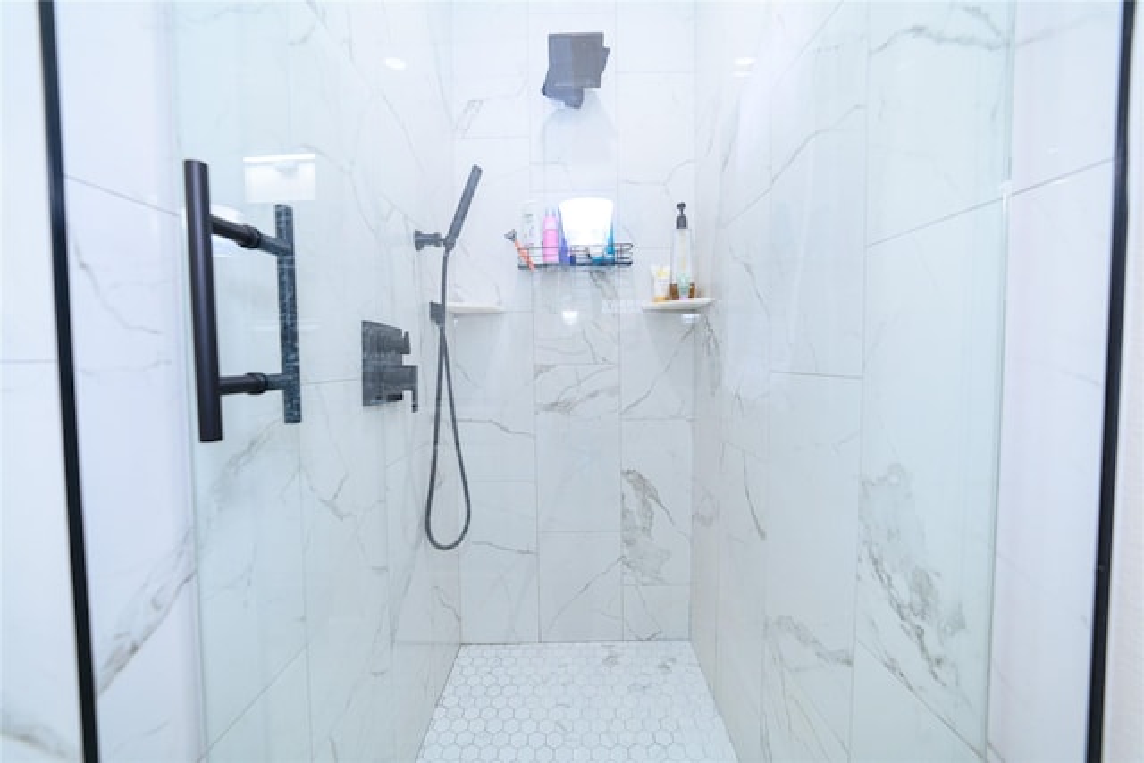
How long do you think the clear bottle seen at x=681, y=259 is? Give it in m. Somewhere around 0.229 m.
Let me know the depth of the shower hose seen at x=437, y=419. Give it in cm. About 125.6 cm.
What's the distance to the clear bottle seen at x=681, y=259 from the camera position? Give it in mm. Depth: 1313 mm.
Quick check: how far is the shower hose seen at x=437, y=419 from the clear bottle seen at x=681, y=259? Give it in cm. They're about 68.4 cm apart.
